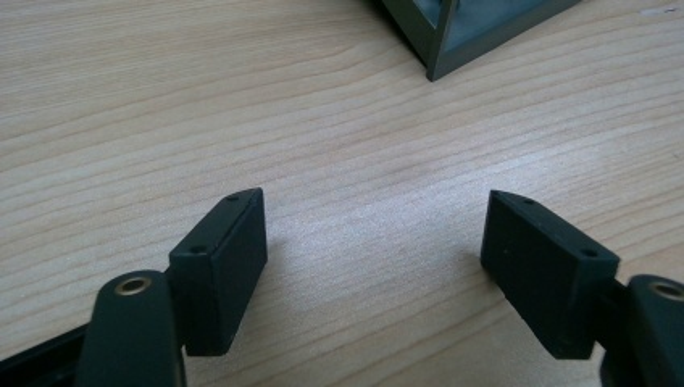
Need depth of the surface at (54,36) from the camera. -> Around 0.156 m.
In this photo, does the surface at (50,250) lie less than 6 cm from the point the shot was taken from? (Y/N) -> N
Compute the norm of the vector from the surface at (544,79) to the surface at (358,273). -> ~0.114 m
